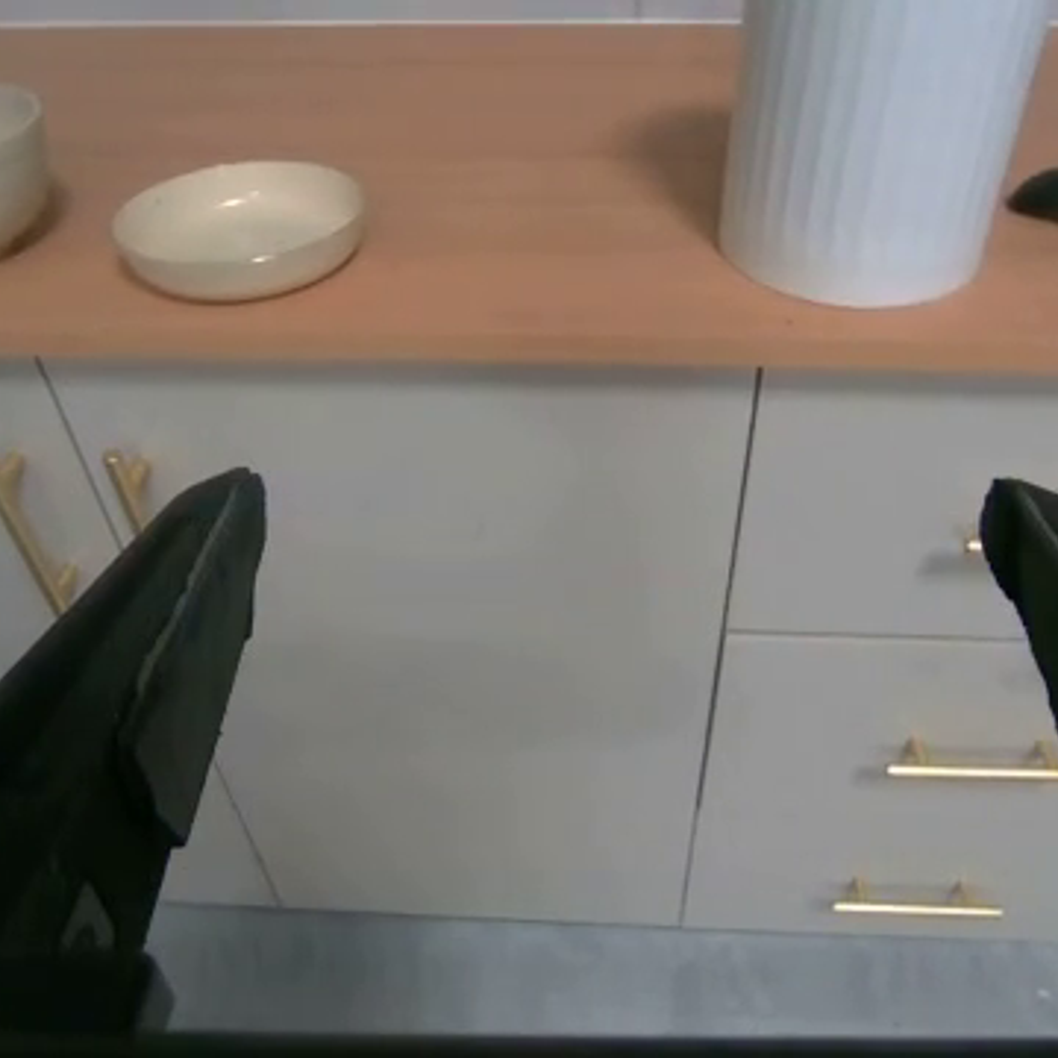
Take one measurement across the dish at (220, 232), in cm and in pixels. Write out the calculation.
Real span: about 12.2 cm
Endpoints: (113, 232), (362, 232)
Apparent span = 362 - 113 = 249 px
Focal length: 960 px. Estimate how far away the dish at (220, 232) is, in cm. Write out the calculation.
Distance = focal length * real span / apparent span = 960 * 12.2 / 249 = 47.0 cm
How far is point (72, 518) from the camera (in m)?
0.539
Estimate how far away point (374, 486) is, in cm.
51.2
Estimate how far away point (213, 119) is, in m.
0.667
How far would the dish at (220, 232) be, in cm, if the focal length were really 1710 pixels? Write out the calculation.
Distance = focal length * real span / apparent span = 1710 * 12.2 / 249 = 83.8 cm
